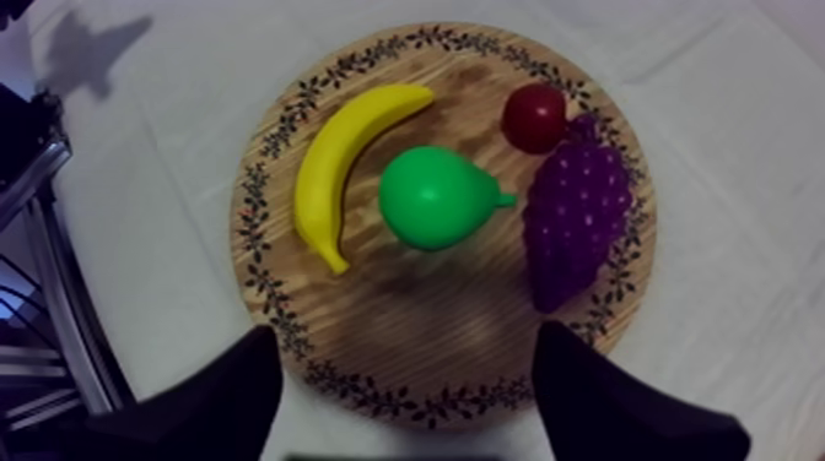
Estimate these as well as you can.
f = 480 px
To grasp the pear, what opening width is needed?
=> around 2.5 in
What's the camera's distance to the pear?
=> around 10.9 in
